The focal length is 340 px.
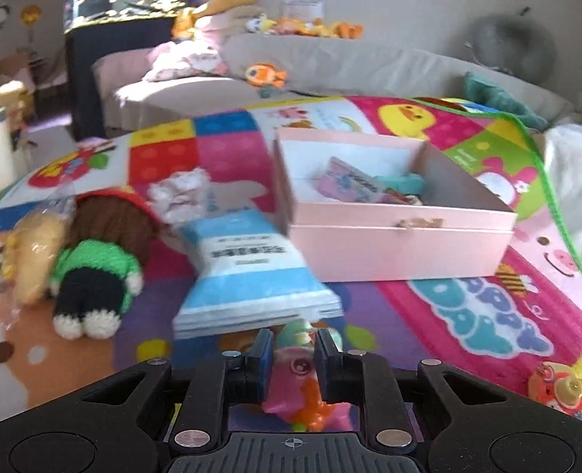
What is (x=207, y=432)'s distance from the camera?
0.196 ft

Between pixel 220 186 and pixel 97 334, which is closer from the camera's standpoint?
pixel 97 334

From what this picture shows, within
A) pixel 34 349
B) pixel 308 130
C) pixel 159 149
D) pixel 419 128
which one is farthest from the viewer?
pixel 419 128

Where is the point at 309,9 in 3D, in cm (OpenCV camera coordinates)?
(9.3, -120.4, 152.7)

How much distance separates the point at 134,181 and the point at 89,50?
204.9cm

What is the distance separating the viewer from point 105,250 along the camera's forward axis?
20.7 cm

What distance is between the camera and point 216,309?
192mm

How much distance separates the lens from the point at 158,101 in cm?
132.2

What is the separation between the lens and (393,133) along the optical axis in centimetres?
56.1

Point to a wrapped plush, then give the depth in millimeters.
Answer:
(33, 256), 178 millimeters

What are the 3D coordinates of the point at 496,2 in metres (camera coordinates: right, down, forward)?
(0.783, -0.918, 0.910)

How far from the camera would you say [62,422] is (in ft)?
0.176

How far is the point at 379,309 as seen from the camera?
0.241 meters

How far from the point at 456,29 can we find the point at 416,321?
4.472ft

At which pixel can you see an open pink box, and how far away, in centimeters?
[388,233], 24.2 centimeters

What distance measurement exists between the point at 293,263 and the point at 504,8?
138.8cm

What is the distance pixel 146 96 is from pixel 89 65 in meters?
0.853

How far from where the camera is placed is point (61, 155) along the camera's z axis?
839mm

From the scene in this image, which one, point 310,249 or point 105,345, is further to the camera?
point 310,249
